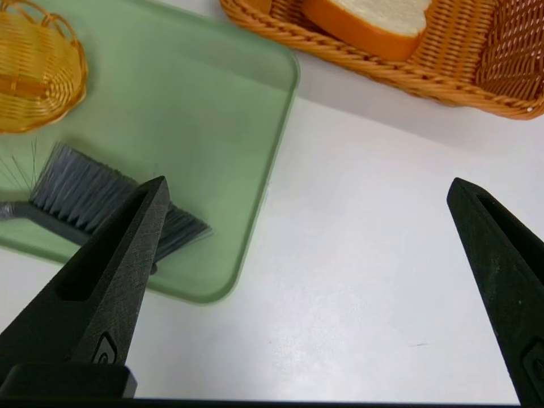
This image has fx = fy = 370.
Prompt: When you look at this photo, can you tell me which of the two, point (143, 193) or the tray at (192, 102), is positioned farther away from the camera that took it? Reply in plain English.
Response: The tray at (192, 102) lies farther out.

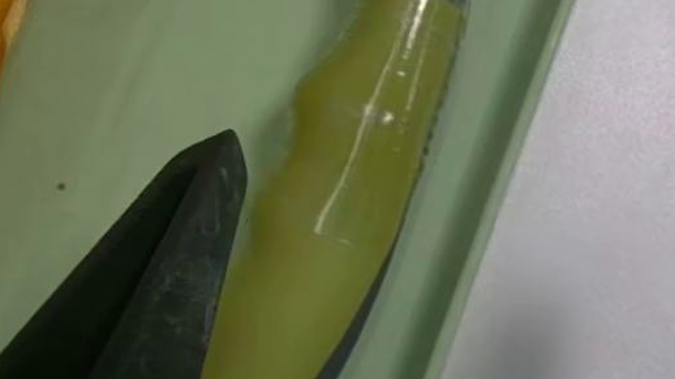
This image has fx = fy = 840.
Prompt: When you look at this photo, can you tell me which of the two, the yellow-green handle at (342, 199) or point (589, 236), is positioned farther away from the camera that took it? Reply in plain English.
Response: Point (589, 236) lies farther out.

